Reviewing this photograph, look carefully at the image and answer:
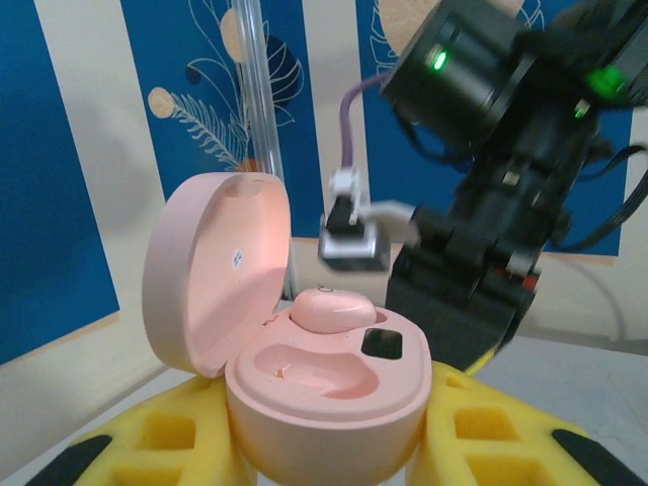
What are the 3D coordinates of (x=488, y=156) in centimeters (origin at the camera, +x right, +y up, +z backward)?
(9.6, 5.0, -23.2)

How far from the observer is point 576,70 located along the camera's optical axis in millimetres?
203

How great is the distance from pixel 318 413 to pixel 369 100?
29.59 inches

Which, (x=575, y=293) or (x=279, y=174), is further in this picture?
(x=279, y=174)

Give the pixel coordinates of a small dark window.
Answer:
(383, 344)

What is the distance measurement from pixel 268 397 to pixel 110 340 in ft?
2.118

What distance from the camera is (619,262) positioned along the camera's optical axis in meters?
0.614

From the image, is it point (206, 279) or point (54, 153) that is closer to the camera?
point (206, 279)

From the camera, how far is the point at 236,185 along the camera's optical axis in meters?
0.081

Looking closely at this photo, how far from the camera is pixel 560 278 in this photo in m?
0.664

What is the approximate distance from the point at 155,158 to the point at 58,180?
159 millimetres

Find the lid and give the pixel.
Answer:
(218, 268)

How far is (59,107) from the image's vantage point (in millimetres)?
533

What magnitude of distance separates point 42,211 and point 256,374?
58.2 cm

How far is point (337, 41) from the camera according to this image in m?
0.746

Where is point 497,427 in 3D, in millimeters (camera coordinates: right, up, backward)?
(30, -32, -68)

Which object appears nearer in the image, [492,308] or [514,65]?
[492,308]

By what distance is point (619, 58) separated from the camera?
0.622ft

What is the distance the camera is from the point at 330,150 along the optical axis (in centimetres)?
82.1
